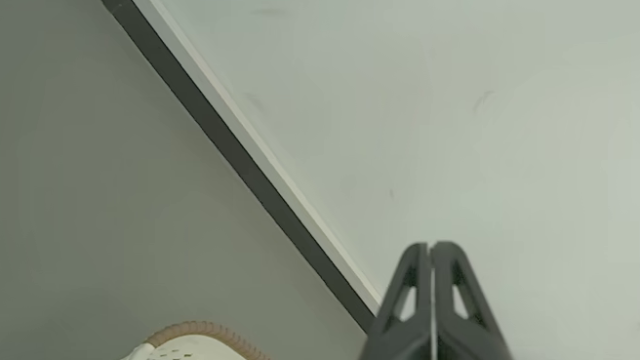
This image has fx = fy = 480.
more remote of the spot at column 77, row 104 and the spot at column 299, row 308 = The spot at column 299, row 308
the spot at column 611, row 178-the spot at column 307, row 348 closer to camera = The spot at column 611, row 178
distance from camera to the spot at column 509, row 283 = 0.687 m
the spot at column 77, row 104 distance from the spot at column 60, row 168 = 0.087 m
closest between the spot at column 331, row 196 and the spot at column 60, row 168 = The spot at column 60, row 168
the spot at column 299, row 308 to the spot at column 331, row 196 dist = 0.185 m
